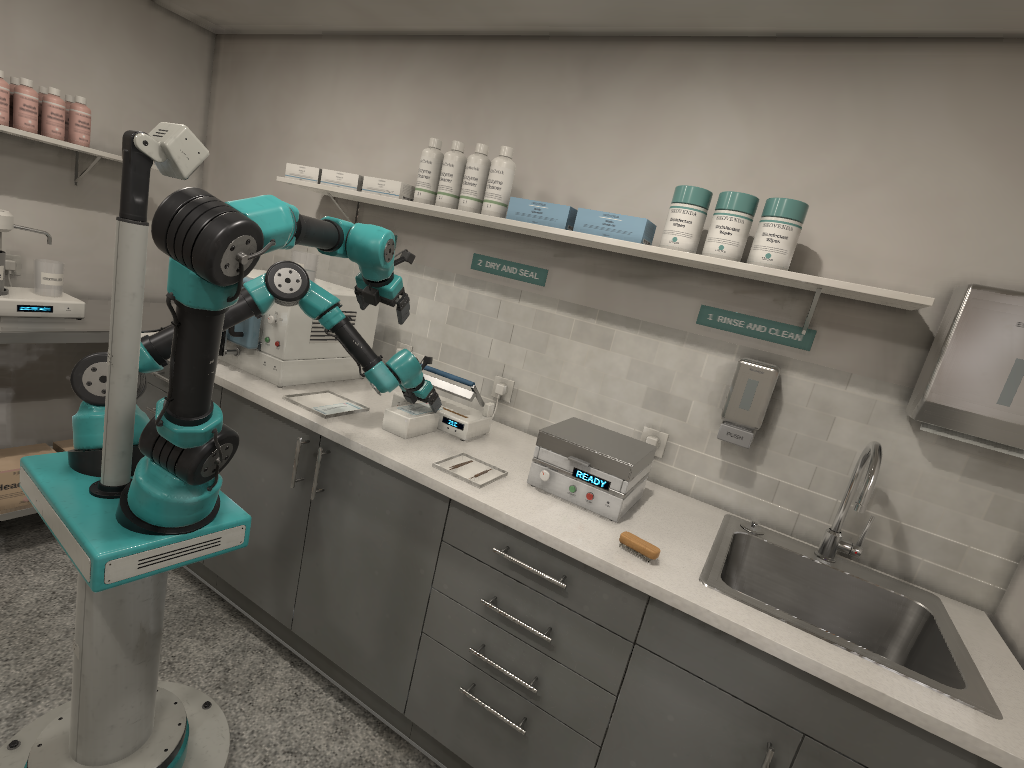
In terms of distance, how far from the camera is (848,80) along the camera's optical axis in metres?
1.38

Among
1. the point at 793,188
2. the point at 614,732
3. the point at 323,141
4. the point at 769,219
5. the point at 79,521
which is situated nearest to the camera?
the point at 79,521

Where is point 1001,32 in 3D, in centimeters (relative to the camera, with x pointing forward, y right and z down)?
(121.6, 113.6, -81.6)

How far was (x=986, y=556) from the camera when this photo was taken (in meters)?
1.32

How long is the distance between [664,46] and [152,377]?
2.16 meters

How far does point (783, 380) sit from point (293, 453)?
59.55 inches

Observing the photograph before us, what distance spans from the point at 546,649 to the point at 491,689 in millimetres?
225

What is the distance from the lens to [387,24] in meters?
1.98

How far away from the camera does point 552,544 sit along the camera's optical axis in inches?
47.83

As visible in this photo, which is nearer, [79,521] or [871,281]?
[79,521]

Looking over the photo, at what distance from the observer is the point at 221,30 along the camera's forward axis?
250.1cm

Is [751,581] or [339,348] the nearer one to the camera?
[751,581]

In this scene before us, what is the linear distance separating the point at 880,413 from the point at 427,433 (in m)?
1.29

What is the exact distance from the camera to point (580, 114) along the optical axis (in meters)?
1.73

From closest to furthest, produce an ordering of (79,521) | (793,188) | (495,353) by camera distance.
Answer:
(79,521) < (793,188) < (495,353)

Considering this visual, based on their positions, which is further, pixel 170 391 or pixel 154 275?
pixel 154 275

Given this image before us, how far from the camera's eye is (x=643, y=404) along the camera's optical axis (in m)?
1.71

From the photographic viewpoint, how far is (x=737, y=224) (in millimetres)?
1344

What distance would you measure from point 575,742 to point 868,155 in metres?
1.67

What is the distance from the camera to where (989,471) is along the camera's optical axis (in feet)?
4.29

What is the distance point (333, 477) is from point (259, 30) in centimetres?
212.9

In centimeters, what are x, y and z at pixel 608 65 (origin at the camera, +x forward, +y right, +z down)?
(167.6, 30.9, -101.9)

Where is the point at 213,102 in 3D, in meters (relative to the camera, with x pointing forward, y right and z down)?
(2.626, -1.497, -1.411)
